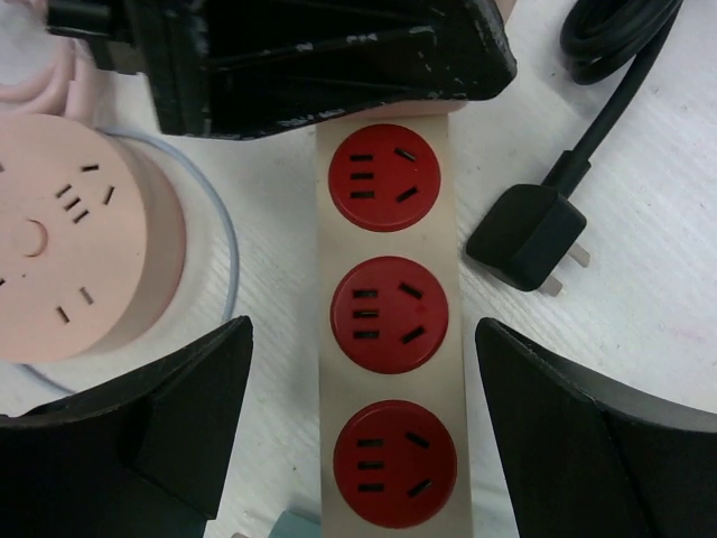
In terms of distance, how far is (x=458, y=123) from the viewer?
0.606 feet

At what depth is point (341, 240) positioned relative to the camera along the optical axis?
13.3 cm

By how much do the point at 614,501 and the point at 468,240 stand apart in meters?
0.120

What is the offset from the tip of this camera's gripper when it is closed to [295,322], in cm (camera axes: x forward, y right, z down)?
(4.1, -3.0, 0.2)

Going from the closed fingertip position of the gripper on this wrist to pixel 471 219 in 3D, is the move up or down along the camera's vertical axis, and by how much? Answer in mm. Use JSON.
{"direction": "up", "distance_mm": 42}

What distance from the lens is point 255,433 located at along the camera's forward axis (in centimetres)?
19.2

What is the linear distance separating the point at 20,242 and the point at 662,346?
0.259 metres

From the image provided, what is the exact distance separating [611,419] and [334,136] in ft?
0.342

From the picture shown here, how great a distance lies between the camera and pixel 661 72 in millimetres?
177

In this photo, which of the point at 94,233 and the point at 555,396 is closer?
the point at 555,396

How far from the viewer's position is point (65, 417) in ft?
0.224

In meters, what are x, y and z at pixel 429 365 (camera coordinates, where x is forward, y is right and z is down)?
(0.131, 0.018, 0.027)

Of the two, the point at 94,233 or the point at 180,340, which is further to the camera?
the point at 180,340

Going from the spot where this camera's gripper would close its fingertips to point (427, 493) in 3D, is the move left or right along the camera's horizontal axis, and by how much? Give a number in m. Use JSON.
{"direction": "right", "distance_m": 0.019}

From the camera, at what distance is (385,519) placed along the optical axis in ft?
0.410

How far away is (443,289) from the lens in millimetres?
131

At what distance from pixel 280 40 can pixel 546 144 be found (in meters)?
0.135

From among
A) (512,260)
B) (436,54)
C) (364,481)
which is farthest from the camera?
(512,260)

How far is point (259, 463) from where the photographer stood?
0.191 meters

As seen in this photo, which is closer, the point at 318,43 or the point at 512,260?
the point at 318,43

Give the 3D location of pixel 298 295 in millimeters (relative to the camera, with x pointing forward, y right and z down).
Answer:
(191, -30, 8)

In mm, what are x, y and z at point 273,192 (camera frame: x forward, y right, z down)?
(193, -41, -37)

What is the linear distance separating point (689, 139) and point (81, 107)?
0.831 ft

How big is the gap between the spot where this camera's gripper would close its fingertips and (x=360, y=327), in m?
0.020

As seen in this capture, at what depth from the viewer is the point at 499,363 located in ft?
0.403

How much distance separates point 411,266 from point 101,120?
16.7 cm

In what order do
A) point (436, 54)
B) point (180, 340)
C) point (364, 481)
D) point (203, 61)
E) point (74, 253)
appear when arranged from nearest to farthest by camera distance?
point (203, 61) → point (436, 54) → point (364, 481) → point (74, 253) → point (180, 340)
